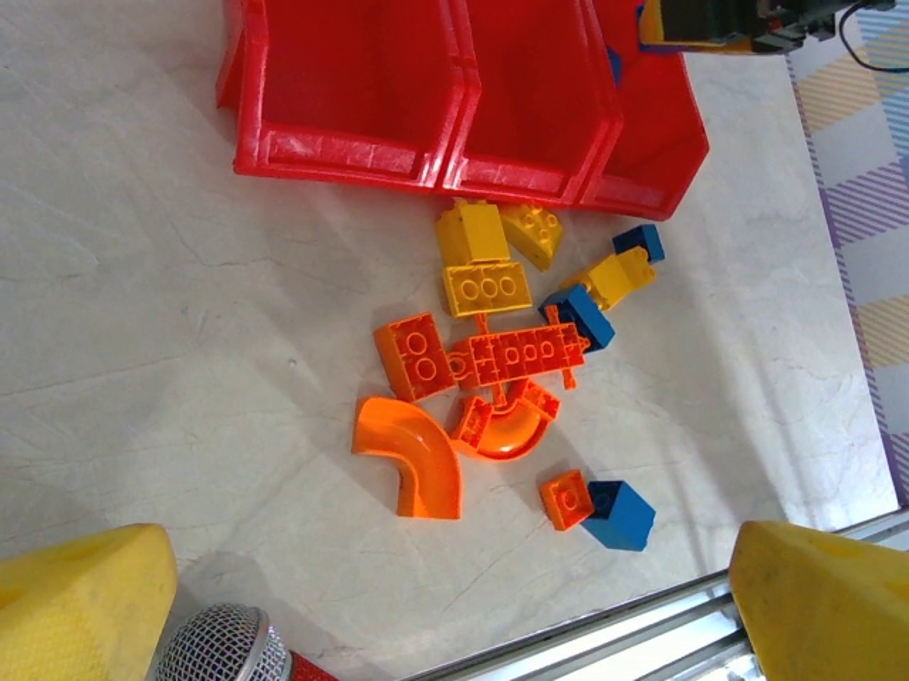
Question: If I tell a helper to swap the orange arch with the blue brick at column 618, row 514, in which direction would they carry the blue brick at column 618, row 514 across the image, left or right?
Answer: Left.

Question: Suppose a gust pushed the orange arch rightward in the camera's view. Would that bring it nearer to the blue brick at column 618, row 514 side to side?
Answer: Yes.

